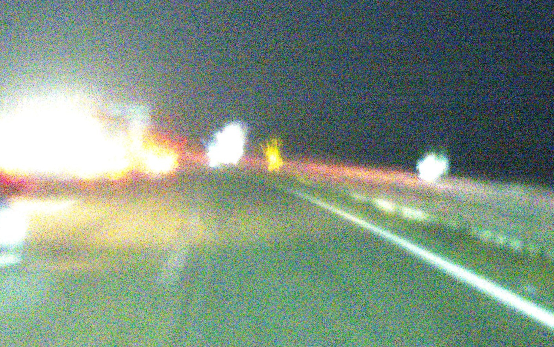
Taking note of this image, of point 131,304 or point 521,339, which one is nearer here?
point 521,339

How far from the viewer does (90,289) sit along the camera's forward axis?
537 inches

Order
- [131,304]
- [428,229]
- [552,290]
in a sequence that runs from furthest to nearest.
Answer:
[428,229] → [552,290] → [131,304]

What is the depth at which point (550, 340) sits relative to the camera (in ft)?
34.3

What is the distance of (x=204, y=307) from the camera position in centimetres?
1221

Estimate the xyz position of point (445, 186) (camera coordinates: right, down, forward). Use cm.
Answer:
(326, 26, 2469)

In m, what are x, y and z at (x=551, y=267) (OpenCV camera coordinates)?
(3.17, 1.07, 14.73)

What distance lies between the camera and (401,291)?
14.1m

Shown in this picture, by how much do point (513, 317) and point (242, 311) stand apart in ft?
8.25

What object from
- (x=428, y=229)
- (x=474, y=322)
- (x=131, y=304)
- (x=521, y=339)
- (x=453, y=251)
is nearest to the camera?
(x=521, y=339)

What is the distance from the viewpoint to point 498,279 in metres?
15.2

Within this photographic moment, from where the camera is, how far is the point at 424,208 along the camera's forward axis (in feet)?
89.9

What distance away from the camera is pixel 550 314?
39.7 ft

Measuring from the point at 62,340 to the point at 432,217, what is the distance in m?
17.9

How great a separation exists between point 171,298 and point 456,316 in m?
2.95

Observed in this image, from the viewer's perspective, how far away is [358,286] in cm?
1447

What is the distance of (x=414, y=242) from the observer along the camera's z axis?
21303 mm

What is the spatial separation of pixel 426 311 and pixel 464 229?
368 inches

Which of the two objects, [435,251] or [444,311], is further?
[435,251]

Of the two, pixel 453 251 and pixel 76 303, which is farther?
pixel 453 251

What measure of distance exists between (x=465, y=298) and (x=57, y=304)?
4.31 metres

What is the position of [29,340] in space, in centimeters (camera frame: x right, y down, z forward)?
(-195, 130, 997)

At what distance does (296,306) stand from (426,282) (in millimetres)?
2805
